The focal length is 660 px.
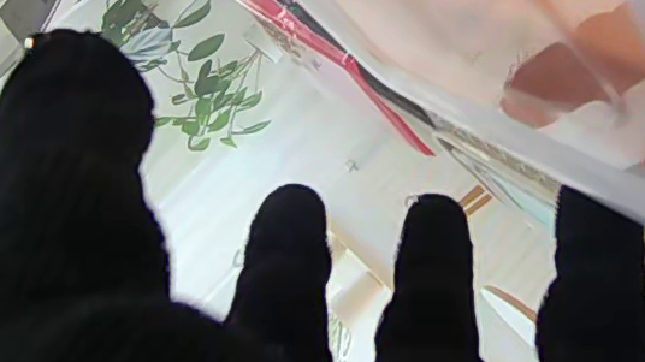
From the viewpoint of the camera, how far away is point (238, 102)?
0.896 meters

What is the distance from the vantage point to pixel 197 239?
81.3cm

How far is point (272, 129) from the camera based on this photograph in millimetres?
848

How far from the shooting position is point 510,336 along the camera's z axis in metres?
0.566

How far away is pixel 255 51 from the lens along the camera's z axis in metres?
0.921

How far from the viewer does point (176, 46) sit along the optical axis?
3.252 ft

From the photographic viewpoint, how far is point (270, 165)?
821mm

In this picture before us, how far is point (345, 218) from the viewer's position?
73.5 cm
